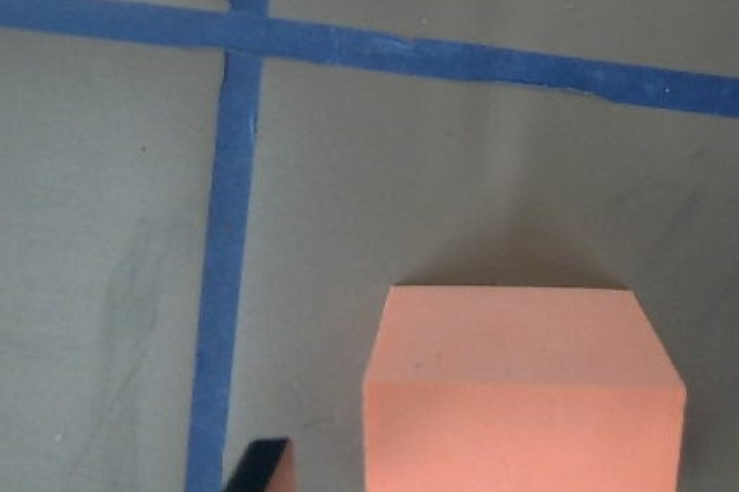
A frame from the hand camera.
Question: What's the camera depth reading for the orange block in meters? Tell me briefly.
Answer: Somewhere near 0.153 metres.

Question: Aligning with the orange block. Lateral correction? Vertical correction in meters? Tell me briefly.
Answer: Just 0.003 metres to the left and 0.012 metres up.

